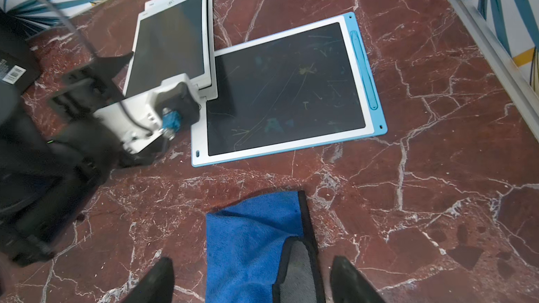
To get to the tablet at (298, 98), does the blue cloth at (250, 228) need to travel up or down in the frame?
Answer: up
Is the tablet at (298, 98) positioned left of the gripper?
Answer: nope
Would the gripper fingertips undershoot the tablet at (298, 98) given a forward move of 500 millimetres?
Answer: nope
